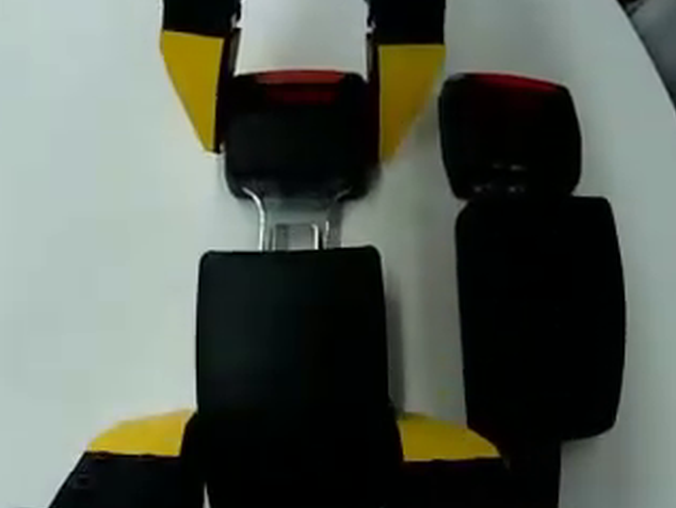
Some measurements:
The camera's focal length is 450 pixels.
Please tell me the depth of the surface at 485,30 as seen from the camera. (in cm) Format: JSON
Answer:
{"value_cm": 20.2}
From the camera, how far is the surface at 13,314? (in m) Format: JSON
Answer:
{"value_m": 0.138}
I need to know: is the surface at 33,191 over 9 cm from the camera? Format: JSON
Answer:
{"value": true}
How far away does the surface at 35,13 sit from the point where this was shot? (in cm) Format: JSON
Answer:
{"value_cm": 20.1}
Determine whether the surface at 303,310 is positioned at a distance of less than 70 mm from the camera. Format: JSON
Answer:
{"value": false}
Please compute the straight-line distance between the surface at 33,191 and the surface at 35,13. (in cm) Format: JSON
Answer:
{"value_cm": 13.8}
